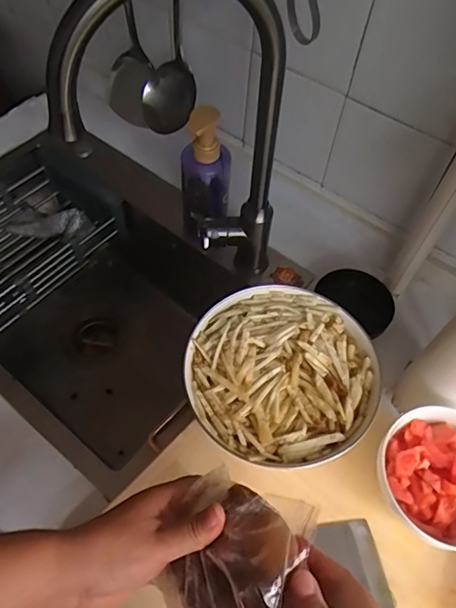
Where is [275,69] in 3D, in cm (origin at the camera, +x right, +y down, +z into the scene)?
(4.6, -22.5, 44.3)

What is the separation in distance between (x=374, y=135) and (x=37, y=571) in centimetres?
60.5

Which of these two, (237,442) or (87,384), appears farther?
(87,384)

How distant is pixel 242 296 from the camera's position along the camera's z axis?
545mm

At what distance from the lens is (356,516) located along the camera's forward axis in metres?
0.504

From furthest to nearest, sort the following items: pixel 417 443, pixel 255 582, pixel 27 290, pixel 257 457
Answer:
pixel 27 290, pixel 417 443, pixel 257 457, pixel 255 582

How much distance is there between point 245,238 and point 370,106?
239mm

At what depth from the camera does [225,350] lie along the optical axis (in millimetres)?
504

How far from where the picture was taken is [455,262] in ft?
2.208

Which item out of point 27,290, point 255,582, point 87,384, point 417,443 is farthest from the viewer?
point 87,384

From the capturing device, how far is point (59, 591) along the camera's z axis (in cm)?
32.3

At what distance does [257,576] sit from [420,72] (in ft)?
1.777

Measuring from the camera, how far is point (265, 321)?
53.1 cm

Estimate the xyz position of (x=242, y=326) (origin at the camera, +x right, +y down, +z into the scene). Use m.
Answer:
(0.016, 0.024, 0.515)

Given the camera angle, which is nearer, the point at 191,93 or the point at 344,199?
the point at 191,93

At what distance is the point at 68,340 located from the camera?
89.7 cm

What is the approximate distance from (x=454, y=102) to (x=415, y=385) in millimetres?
333

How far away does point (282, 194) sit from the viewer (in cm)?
78.5

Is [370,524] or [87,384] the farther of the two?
[87,384]

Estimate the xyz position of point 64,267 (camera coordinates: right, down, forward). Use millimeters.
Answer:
(-255, -57, 738)

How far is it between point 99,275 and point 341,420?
613mm

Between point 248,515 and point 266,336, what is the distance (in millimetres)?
206

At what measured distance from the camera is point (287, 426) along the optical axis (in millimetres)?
473
